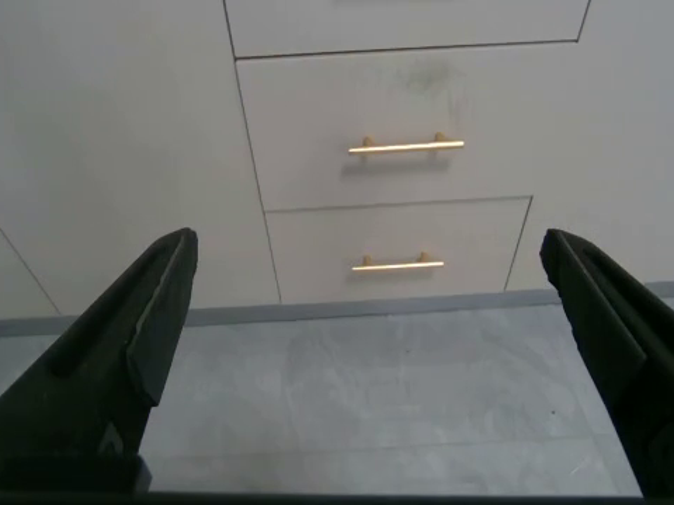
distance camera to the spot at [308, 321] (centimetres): 86.7
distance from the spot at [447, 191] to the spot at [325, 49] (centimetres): 27.0
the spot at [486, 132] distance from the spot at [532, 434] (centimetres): 46.3
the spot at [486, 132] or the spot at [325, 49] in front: spot at [325, 49]
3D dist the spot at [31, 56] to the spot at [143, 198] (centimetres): 21.2
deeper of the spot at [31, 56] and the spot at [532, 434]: spot at [532, 434]
